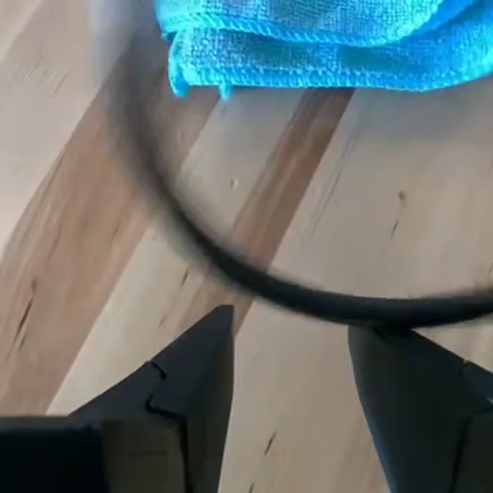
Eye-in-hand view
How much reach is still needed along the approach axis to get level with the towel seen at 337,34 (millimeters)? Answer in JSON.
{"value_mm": 65}
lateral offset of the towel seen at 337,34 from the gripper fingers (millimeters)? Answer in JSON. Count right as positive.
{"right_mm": 16}
